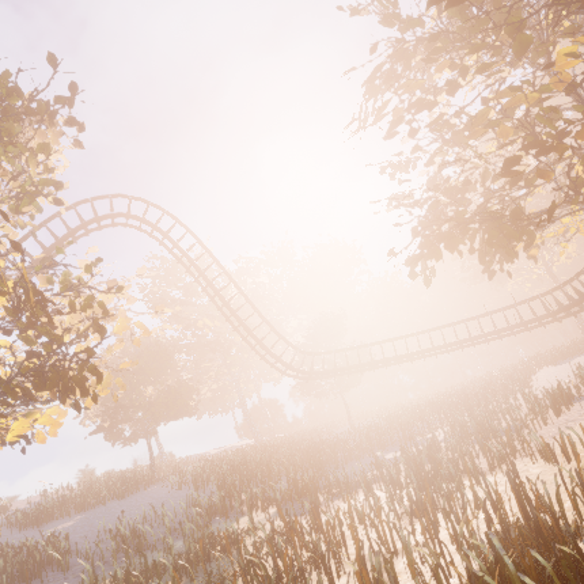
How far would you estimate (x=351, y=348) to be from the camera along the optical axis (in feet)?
104

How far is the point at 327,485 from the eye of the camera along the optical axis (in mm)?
19384

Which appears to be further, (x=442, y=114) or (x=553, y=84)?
(x=442, y=114)

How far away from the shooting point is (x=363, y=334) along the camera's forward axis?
2880 inches

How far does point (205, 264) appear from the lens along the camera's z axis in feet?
199

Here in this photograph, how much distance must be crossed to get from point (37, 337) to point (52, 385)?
118 inches

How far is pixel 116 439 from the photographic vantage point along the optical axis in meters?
43.5

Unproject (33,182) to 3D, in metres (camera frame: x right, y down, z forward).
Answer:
(-7.70, -3.38, 14.17)

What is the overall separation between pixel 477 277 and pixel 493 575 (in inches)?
1680

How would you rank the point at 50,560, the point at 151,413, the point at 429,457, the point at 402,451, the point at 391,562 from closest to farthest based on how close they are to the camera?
1. the point at 391,562
2. the point at 429,457
3. the point at 402,451
4. the point at 50,560
5. the point at 151,413

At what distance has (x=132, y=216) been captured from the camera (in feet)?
101

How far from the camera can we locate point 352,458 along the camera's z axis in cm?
2430

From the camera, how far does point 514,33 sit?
9369 mm

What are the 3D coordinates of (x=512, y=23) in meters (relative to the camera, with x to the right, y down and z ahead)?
(5.04, -6.11, 8.98)

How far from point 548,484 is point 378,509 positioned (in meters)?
4.73

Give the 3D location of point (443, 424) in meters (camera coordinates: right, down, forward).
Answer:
(9.37, 8.00, 25.92)

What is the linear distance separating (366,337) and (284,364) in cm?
4513

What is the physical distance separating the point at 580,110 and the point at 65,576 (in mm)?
23832

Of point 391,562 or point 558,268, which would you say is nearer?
point 391,562

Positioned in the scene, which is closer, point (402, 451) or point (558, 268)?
point (402, 451)

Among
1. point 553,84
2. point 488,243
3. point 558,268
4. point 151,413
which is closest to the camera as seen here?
point 553,84

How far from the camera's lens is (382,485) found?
1717 cm

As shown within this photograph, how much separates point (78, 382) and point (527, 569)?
1002cm
